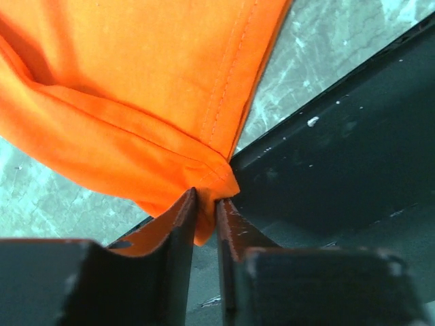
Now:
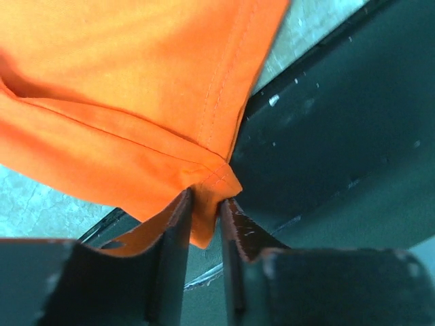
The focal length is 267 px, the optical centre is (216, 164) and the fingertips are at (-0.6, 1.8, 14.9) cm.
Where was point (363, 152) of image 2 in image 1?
[410, 181]
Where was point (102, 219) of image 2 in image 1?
[135, 226]
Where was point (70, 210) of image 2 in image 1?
[107, 214]
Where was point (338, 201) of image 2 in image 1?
[378, 230]
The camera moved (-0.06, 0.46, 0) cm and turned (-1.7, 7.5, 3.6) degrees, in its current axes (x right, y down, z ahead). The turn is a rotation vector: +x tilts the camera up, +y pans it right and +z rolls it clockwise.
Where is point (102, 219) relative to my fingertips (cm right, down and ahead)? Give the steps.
Match in image 1: (135, 226)
Lens distortion: small
Corrected for the turn = (135, 226) rotated by (1.7, -7.5, -3.6) degrees = (100, 227)
Parallax in y = 227 - 219 = 8 px, too small to triangulate
Depth by eye ≈ 16.9 cm
Right of the camera = (x - centre x) * depth / focal length = (102 - 216) * 16.9 / 267 = -7.2 cm
Down from the camera = (y - centre y) * depth / focal length = (219 - 164) * 16.9 / 267 = 3.5 cm
Offset = (right, down, depth) - fingertips = (-7.2, 3.5, 16.9) - (-0.6, 1.8, 14.9) = (-6.6, 1.7, 2.0) cm
Between the fingers? no
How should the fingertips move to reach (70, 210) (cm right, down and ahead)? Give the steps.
Match in image 1: (107, 214)
Lens distortion: small
Corrected for the turn = (107, 214) rotated by (1.7, -7.5, -3.6) degrees = (68, 217)
Parallax in y = 217 - 210 = 7 px, too small to triangulate
Depth by eye ≈ 16.8 cm
Right of the camera = (x - centre x) * depth / focal length = (70 - 216) * 16.8 / 267 = -9.2 cm
Down from the camera = (y - centre y) * depth / focal length = (210 - 164) * 16.8 / 267 = 2.9 cm
Offset = (right, down, depth) - fingertips = (-9.2, 2.9, 16.8) - (-0.6, 1.8, 14.9) = (-8.6, 1.1, 1.9) cm
Between the fingers? no
